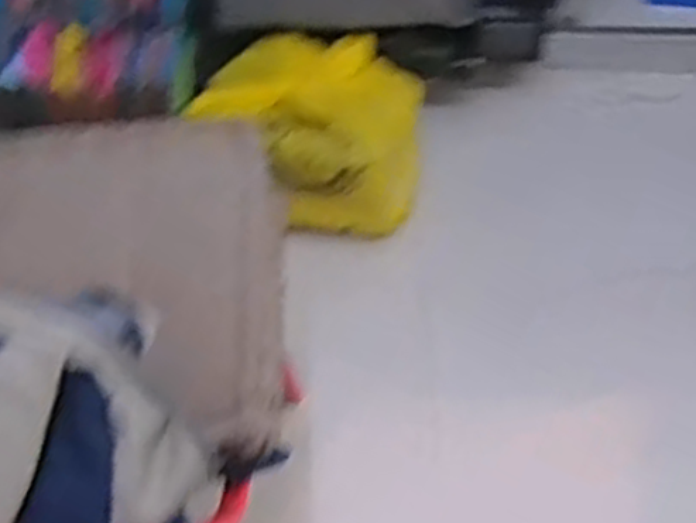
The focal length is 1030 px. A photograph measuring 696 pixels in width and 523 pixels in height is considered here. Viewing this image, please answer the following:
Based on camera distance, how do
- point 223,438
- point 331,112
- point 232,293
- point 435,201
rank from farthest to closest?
point 435,201, point 331,112, point 232,293, point 223,438

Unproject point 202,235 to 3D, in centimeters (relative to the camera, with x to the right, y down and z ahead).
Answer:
(-15.2, -2.8, 109.9)

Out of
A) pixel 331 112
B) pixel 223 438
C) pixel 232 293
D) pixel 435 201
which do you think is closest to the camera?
pixel 223 438

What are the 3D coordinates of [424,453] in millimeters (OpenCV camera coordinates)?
(115, 285, 1564)

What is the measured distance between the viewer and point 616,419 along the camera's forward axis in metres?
1.58

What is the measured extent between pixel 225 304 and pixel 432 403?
619 mm

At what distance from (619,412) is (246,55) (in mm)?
784

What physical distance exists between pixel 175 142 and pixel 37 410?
0.47 metres

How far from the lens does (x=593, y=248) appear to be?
5.474ft

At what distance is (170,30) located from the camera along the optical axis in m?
1.44

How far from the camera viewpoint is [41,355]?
0.77 m

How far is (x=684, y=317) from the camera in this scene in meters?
1.62

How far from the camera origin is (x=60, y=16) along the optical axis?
141.3 cm

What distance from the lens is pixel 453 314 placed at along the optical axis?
1642 mm

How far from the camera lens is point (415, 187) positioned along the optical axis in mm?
1649

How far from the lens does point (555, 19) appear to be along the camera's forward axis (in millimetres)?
1684

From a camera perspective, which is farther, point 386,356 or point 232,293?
point 386,356

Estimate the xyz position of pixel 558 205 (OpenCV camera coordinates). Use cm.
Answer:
(35.0, -9.2, 169.0)

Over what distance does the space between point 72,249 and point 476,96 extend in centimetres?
83.2

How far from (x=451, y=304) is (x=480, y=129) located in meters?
0.30

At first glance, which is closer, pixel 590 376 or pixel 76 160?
pixel 76 160

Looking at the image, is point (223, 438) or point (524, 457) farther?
point (524, 457)

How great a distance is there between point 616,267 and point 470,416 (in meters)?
0.34
